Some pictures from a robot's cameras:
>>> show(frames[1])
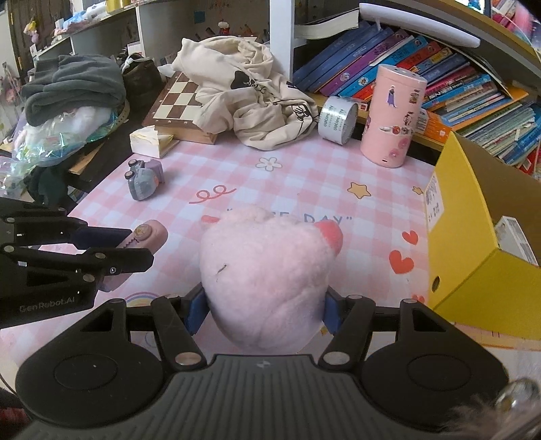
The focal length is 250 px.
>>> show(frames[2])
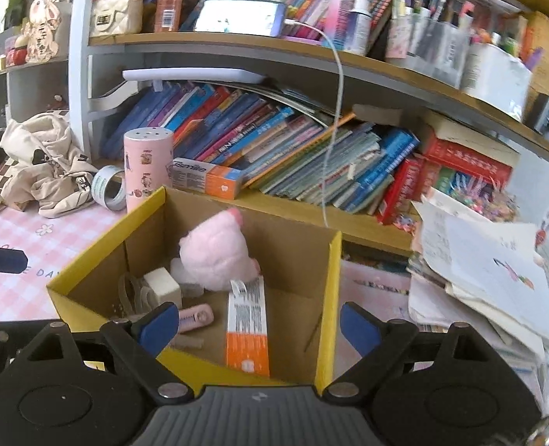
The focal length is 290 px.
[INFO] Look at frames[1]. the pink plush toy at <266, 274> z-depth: 0.10 m
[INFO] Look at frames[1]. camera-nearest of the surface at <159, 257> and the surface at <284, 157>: the surface at <159, 257>
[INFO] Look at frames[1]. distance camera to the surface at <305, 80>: 0.49 m
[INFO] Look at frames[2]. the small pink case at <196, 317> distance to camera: 0.32 m
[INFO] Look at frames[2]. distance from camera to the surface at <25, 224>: 0.42 m
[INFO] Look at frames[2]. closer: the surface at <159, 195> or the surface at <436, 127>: the surface at <159, 195>
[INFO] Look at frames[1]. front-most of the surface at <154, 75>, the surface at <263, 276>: the surface at <263, 276>
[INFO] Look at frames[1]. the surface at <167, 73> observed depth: 0.47 m
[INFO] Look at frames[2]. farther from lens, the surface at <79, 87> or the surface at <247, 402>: the surface at <79, 87>
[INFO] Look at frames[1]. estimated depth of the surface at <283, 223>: 0.12 m
